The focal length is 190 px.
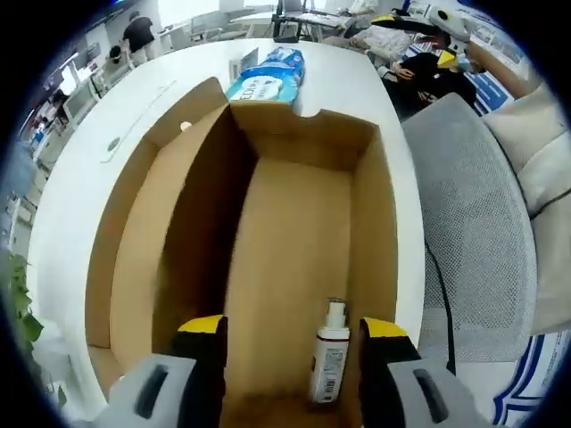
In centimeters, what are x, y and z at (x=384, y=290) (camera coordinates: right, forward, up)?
(6.4, 11.9, -4.0)

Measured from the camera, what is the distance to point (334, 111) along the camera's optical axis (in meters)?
0.15

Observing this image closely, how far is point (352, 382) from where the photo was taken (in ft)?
0.39

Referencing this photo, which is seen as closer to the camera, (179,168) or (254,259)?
(179,168)

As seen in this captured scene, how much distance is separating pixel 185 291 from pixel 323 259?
0.449ft

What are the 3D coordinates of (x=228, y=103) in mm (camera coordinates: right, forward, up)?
(-64, 143, 126)

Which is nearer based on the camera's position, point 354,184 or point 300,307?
point 300,307

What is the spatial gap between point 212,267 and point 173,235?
7.1cm

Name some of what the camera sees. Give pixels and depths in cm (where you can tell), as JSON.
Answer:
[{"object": "small white bottle", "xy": [329, 352], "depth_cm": 14.1}, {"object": "brown cardboard shoe box", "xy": [294, 214], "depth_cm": 20.8}, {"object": "grey mesh chair", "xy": [477, 214]}]

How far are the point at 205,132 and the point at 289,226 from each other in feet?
0.42

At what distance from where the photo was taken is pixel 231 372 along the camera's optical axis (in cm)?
15.0

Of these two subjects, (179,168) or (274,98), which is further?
(274,98)

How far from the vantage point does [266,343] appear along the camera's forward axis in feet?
0.54

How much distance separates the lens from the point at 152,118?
0.818 ft

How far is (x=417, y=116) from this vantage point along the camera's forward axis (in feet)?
0.88

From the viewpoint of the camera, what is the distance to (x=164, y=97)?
27.4 centimetres

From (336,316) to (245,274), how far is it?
98 millimetres

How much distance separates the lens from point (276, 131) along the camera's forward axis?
0.18 metres
